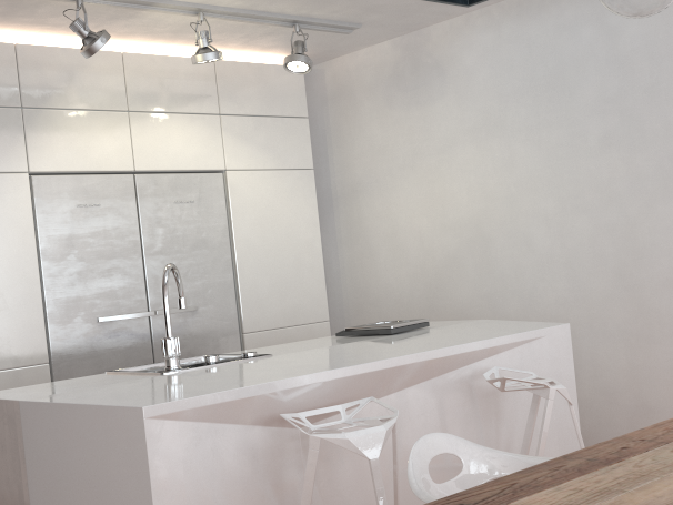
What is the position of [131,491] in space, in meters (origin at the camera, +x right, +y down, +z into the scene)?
(-0.61, 0.71, 2.95)

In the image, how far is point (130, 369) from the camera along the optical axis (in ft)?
12.9

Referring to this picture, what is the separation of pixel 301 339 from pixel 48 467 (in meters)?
2.73

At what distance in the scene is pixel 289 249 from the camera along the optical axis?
5759mm

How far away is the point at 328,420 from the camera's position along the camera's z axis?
11.5ft

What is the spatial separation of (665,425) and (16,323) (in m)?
3.21

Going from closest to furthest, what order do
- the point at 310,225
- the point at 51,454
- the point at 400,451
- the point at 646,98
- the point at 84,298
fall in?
the point at 51,454
the point at 400,451
the point at 646,98
the point at 84,298
the point at 310,225

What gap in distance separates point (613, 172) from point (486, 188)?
0.79 m

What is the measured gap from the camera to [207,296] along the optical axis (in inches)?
212

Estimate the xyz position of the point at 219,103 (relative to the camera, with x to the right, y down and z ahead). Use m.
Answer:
(-0.65, -0.82, 5.53)

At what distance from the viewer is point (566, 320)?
16.1 ft

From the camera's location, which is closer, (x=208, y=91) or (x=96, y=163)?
(x=96, y=163)

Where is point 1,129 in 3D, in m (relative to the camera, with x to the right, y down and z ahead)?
(-1.57, -0.58, 4.71)

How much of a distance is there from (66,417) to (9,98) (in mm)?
2191

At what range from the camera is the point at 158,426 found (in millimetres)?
2953

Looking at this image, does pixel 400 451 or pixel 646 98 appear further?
pixel 646 98

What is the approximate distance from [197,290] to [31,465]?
7.34 feet

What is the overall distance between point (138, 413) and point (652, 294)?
2.63 m

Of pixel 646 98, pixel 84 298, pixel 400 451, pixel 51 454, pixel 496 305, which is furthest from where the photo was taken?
pixel 496 305

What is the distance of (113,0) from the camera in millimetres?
4390

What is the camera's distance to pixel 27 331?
15.4ft

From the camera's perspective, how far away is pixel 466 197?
5.37 meters

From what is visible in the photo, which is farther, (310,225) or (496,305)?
(310,225)
